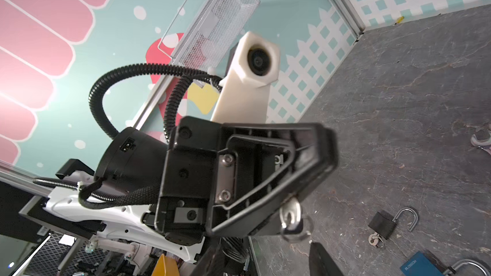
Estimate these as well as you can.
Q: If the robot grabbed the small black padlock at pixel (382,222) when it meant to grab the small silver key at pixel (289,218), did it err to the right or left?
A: right
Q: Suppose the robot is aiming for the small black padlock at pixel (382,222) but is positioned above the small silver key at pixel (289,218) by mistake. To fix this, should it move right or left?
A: right
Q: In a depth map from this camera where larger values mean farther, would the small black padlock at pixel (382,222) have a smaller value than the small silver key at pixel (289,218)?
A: no
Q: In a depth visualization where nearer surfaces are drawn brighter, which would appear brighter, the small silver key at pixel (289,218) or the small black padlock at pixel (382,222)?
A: the small silver key
